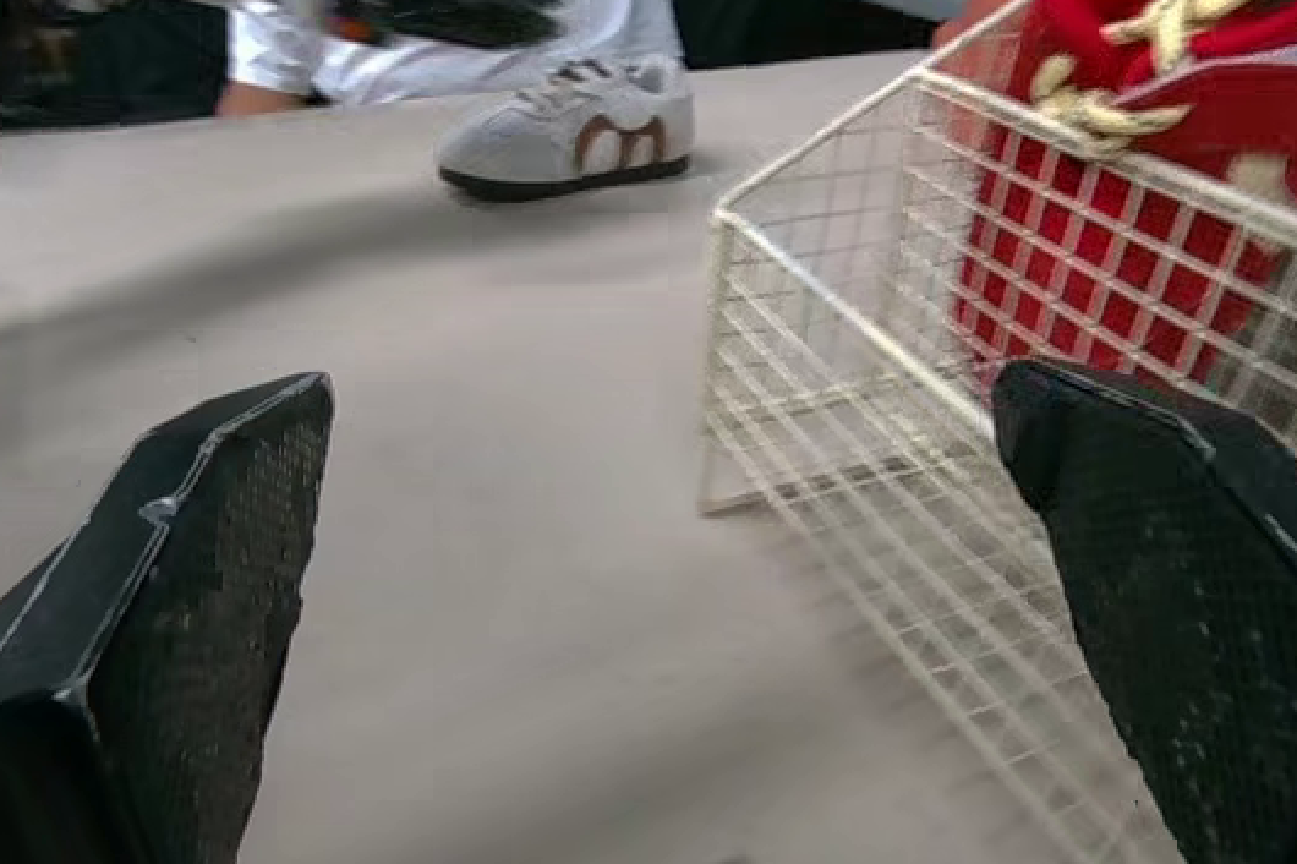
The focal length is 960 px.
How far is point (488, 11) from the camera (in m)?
0.426
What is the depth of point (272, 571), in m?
0.084
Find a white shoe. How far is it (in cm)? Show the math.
Pixel: (598, 126)
Edges: (438, 151), (694, 107)
Size in pixels = √((694 − 438)² + (151 − 107)²) = 260 px
Real size ≈ 14.4 cm
Depth = focal length × real size ÷ size in pixels = 960 × 14.4 ÷ 260 = 53.2 cm
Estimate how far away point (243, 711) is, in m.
0.076
